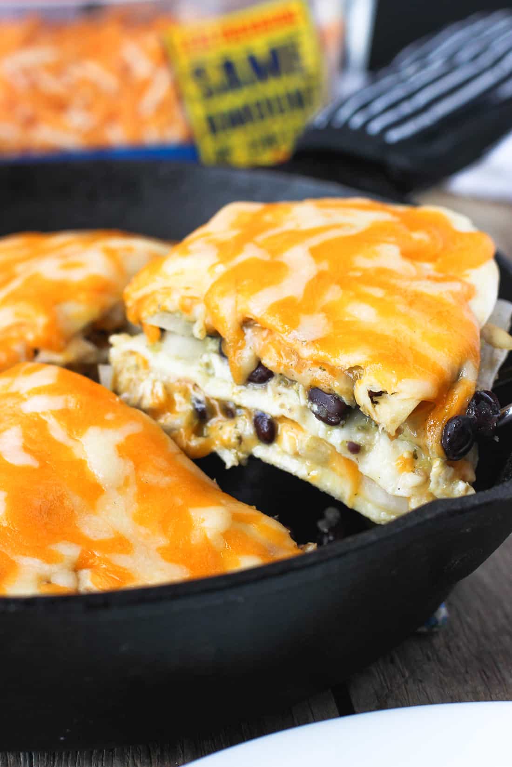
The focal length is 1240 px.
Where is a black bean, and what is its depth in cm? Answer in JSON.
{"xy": [483, 413], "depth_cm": 32.1}
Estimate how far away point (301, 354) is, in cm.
32.9
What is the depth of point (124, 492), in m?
0.319
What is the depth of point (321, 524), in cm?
35.6
